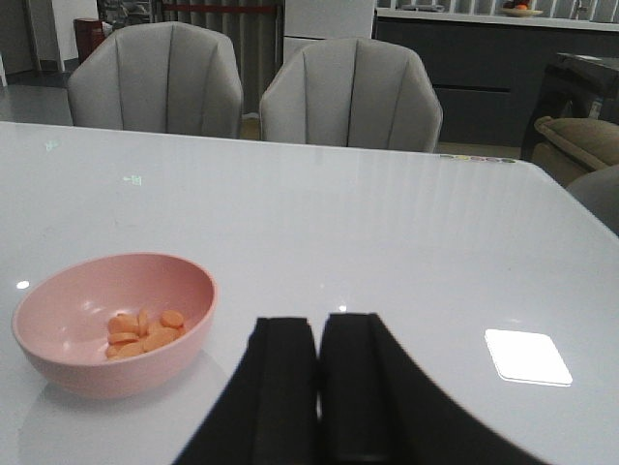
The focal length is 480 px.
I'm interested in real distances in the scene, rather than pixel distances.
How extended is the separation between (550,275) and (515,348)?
0.153 m

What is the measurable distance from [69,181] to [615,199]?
2.569ft

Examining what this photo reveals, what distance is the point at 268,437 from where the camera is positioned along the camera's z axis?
0.079 meters

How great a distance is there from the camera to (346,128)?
1338mm

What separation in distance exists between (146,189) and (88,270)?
313 mm

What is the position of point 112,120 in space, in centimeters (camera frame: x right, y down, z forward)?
(-55.2, -28.6, 136.3)

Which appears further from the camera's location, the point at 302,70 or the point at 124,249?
the point at 302,70

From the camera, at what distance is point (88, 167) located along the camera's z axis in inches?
29.17

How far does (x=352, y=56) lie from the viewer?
1.315 meters

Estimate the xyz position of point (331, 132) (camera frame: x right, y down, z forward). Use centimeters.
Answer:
(6.9, -24.9, 133.2)

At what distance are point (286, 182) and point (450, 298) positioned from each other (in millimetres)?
341

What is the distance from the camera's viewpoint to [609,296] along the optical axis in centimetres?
49.3

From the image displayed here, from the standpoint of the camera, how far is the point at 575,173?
4.540ft

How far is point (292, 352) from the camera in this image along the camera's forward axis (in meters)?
0.102

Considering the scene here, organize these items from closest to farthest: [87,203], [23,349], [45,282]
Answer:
[23,349] → [45,282] → [87,203]

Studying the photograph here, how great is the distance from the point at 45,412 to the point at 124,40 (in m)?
1.250

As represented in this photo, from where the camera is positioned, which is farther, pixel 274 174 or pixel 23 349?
pixel 274 174

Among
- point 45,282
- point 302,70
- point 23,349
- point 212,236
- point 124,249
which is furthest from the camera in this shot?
point 302,70

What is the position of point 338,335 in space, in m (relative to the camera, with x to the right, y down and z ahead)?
(0.007, 0.026, 0.110)

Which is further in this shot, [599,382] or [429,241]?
[429,241]

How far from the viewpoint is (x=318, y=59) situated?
4.261 feet

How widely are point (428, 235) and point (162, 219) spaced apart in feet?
1.088

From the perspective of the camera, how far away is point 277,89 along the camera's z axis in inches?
49.34
